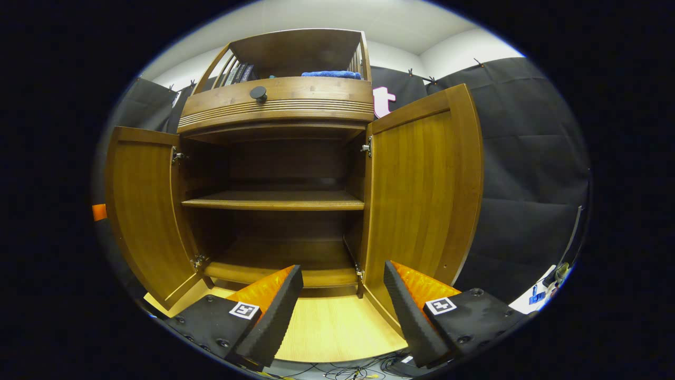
Point 364,226 or point 308,254, farther from camera? That's point 308,254.
Quick one: depth of point 208,210? Somewhere near 0.530 m.
How far away from the viewer does the black knob at 258,94 sit? About 0.298 m from the camera.
What is the distance between the camera and point 389,116? I'd say 0.299 m.
Would the blue cloth at 330,74 be farther from the viewpoint than point 304,262? Reply YES or NO. NO
Point 272,183 vs point 396,230, which is nearer the lens? It looks like point 396,230 is nearer.
Can you estimate how far point 389,116 is from the black knob at 258,94? Best guess: 0.303 m.
